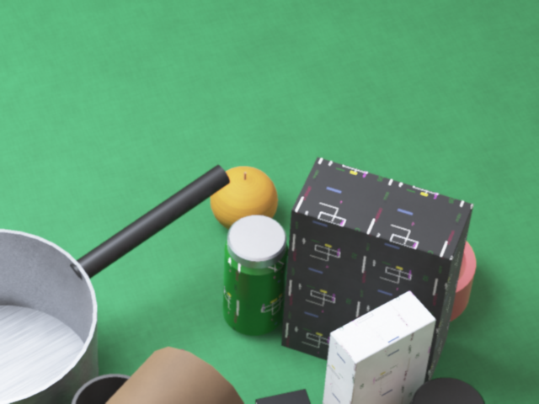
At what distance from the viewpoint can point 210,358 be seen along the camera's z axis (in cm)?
162.2

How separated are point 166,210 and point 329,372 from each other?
9.21 inches

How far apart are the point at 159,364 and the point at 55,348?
0.457 m

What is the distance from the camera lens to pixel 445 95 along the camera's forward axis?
1869 mm

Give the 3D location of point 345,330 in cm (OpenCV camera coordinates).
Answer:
(6.5, 11.0, 142.3)

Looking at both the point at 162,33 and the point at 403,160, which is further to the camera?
the point at 162,33

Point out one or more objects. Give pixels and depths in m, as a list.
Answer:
- box (369, 254): 1.483 m

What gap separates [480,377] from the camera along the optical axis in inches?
63.75

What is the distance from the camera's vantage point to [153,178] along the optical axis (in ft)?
5.813

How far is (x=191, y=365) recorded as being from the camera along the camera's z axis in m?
1.172

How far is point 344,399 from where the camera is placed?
1457 mm

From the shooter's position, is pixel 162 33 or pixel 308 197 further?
pixel 162 33

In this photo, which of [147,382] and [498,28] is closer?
[147,382]

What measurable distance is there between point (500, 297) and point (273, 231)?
266 millimetres

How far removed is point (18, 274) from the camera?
161.2 centimetres

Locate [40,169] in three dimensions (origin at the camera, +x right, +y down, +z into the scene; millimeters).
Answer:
(-245, -35, 1773)

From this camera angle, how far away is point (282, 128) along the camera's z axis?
1.826 meters

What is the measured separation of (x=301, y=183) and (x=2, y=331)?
0.361m
